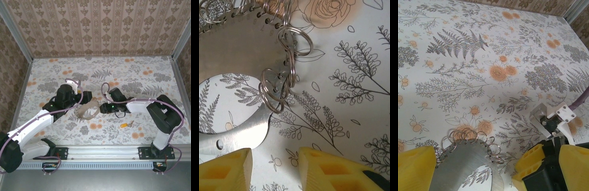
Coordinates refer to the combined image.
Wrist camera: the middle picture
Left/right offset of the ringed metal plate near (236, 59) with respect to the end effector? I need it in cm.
Left 3.1 cm.
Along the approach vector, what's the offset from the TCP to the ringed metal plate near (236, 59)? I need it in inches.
Approx. 2.4 in.
